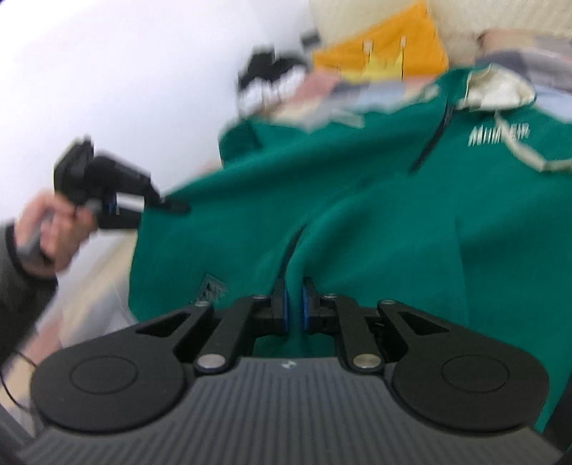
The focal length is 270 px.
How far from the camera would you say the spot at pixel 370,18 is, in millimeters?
897mm
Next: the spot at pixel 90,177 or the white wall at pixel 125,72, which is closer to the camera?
the spot at pixel 90,177
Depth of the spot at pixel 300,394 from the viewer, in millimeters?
46mm
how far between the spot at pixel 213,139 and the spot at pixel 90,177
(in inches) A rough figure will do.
47in
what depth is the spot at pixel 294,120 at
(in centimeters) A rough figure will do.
88cm
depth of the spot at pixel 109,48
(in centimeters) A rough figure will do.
84cm
